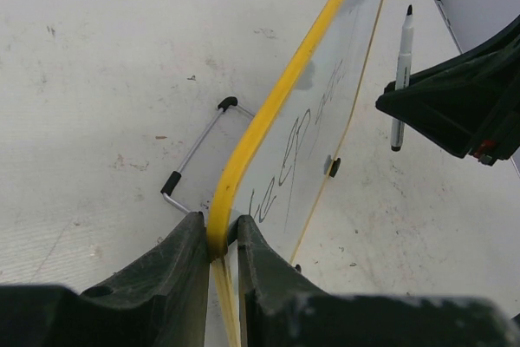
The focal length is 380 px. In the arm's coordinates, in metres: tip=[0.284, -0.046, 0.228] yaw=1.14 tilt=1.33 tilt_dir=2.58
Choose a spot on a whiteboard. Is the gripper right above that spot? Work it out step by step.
Whiteboard: pixel (262, 172)
Spot straight below the gripper: (220, 221)
Error right in the image: about 0.010 m
Error up in the image: about 0.018 m
Image right, in the arm's axes = (cos(yaw), sin(yaw)) = (cos(1.14), sin(1.14)) = (0.418, 0.909)
Image up, in the arm's axes = (-sin(yaw), cos(yaw)) = (-0.909, 0.418)
Move = error right * image right + error up * image up = 0.010 * (0.418, 0.909) + 0.018 * (-0.909, 0.418) = (-0.012, 0.017) m
Target = tip + move = (0.284, -0.046) + (-0.012, 0.017) = (0.272, -0.029) m
Distance to move = sqrt((-0.012)^2 + 0.017^2) = 0.021 m
Lined up (within 0.02 m)? 0.021 >= 0.02, so no
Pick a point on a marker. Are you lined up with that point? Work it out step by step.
Marker: pixel (407, 55)
Spot straight below the gripper: (220, 221)
Error right in the image: about 0.167 m
Error up in the image: about 0.166 m
Image right, in the arm's axes = (cos(yaw), sin(yaw)) = (cos(1.14), sin(1.14)) = (0.418, 0.909)
Image up, in the arm's axes = (-sin(yaw), cos(yaw)) = (-0.909, 0.418)
Move = error right * image right + error up * image up = 0.167 * (0.418, 0.909) + 0.166 * (-0.909, 0.418) = (-0.081, 0.221) m
Target = tip + move = (0.284, -0.046) + (-0.081, 0.221) = (0.203, 0.175) m
Distance to move = sqrt((-0.081)^2 + 0.221^2) = 0.235 m
Lined up (within 0.02 m)? 0.235 >= 0.02, so no
